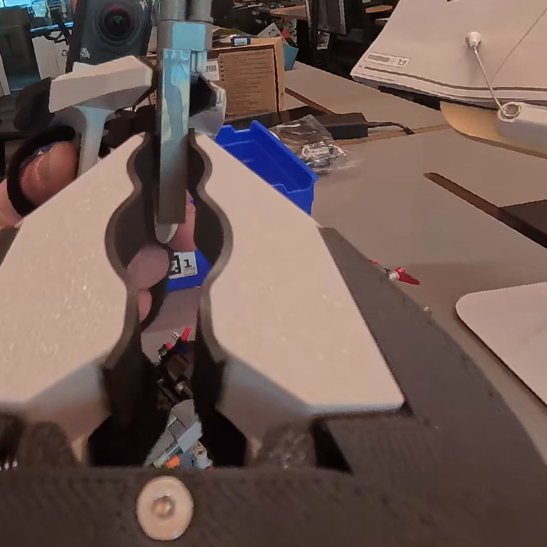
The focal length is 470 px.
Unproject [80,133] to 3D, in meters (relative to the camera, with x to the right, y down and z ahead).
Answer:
(-0.074, -0.054, 0.162)

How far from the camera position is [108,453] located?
284mm

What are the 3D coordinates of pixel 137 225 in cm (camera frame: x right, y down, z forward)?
(-3.1, -1.1, 10.1)

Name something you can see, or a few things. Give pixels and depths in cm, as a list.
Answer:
- grey lego beam assembly (177, 56): 11.8 cm

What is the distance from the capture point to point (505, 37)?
0.359m

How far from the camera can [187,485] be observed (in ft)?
0.185

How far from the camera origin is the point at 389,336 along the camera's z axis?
82 mm

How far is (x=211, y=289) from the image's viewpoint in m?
0.083

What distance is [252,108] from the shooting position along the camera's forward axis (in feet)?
3.136

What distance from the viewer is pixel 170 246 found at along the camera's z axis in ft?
0.748

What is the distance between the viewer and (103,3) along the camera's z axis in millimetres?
231
